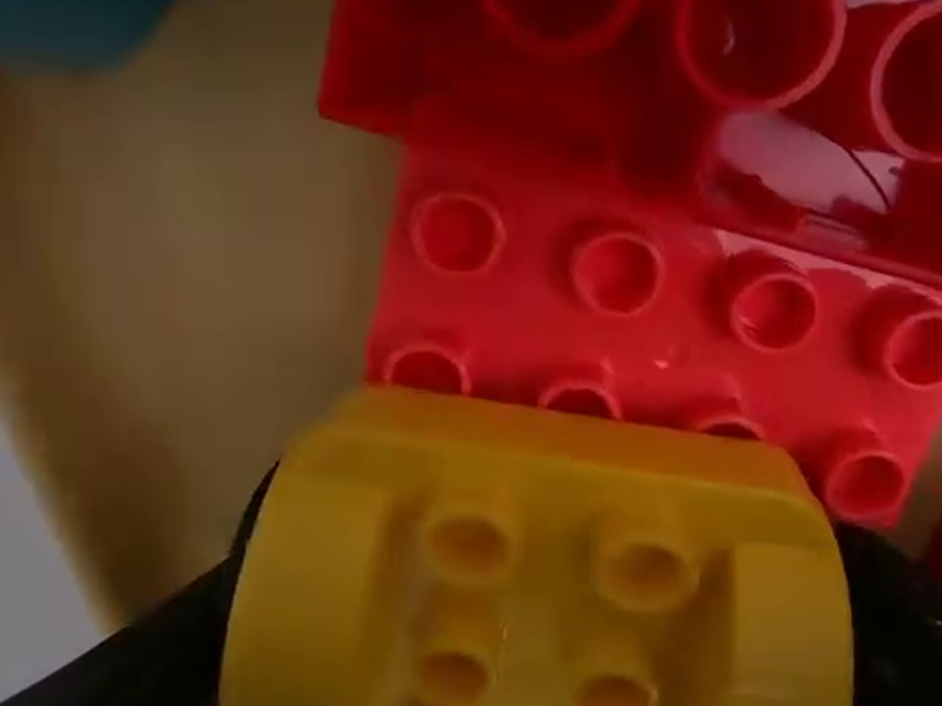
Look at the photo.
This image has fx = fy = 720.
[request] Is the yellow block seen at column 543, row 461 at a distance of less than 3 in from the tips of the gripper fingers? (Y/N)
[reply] Y
